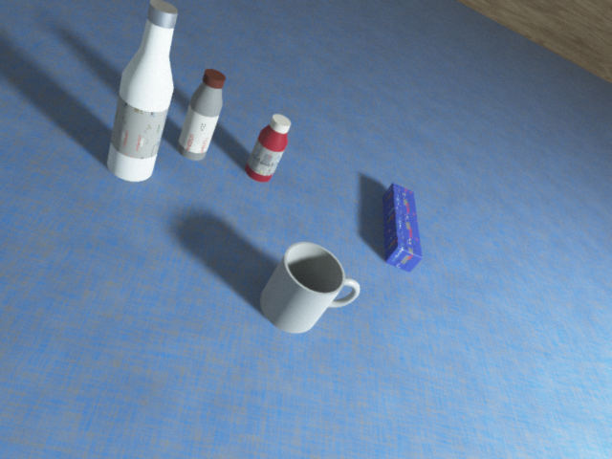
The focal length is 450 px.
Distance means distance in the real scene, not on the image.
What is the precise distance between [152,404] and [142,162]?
31.8 cm

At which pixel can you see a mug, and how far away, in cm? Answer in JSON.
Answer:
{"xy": [297, 300], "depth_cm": 51.2}

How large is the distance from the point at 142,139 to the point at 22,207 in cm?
15.7

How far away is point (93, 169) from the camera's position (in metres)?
0.602

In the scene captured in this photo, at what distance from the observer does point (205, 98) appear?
635 mm

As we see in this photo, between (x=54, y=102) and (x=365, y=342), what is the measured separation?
0.564 metres

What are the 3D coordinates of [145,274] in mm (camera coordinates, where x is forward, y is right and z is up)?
(523, -186, -53)

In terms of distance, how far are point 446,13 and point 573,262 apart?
193.6 centimetres

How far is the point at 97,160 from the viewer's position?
61.7 cm

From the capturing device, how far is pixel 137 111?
1.782 ft

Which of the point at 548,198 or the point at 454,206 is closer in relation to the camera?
the point at 454,206

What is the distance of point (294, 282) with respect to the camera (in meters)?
0.502

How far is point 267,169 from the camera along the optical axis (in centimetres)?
71.9

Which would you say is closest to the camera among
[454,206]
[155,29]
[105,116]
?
[155,29]

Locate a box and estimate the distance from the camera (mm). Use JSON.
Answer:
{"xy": [401, 229], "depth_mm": 741}

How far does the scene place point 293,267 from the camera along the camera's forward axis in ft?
1.905

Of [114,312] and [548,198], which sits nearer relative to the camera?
[114,312]

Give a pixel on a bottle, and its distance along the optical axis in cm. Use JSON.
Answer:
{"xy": [202, 116], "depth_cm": 64.9}

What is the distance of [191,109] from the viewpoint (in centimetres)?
65.0

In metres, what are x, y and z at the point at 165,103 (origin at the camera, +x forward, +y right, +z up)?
(0.555, -0.173, 0.155)
